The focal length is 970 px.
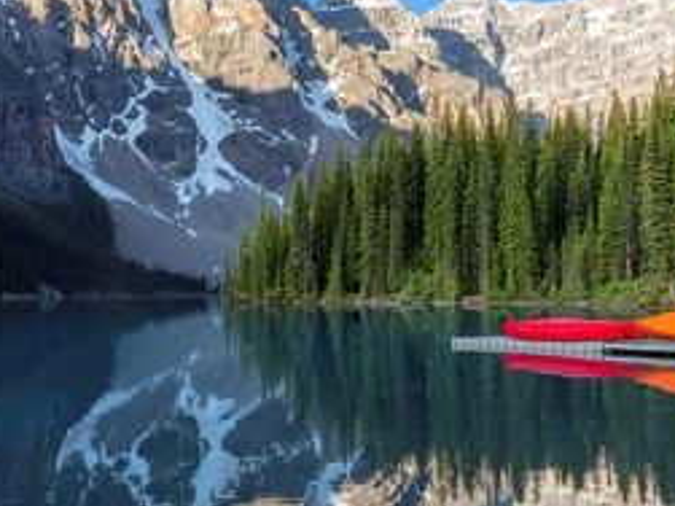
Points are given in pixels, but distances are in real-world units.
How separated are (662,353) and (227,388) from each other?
489 inches

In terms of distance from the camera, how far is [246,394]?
2219 cm

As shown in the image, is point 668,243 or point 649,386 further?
point 668,243

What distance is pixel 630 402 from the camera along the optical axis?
18341mm

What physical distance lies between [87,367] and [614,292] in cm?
4792

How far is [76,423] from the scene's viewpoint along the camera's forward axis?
17127 mm

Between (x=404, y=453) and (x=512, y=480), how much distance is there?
2.45 m

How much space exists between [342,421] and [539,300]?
62625 mm

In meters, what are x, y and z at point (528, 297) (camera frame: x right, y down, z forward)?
(15.25, 3.58, 78.21)

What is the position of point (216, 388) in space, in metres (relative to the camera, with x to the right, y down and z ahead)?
(-2.96, 3.32, 23.62)

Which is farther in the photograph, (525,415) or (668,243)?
(668,243)

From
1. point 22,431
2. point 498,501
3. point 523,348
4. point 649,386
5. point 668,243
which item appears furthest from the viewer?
point 668,243

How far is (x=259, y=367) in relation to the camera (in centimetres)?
2910

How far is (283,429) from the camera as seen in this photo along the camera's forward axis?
649 inches

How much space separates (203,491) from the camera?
37.8 feet

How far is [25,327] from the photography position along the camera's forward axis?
192ft

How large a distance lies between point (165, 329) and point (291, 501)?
48.2 meters

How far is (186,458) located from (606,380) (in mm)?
12057

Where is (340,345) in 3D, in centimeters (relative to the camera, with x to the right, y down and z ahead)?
(9, 355, 3702)

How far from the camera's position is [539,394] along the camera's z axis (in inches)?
789

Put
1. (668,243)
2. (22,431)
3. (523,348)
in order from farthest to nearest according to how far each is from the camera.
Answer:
(668,243) > (523,348) > (22,431)

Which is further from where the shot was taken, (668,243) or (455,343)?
(668,243)

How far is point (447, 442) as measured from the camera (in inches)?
568
